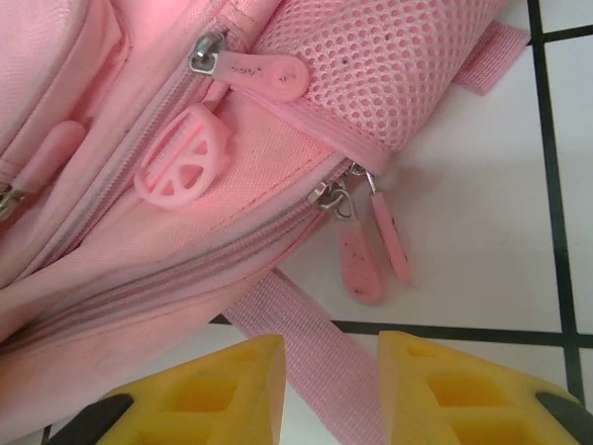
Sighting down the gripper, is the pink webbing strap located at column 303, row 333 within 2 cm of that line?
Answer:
Nope
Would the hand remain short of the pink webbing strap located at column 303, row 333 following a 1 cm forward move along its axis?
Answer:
Yep
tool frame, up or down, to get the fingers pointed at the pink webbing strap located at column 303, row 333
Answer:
Down
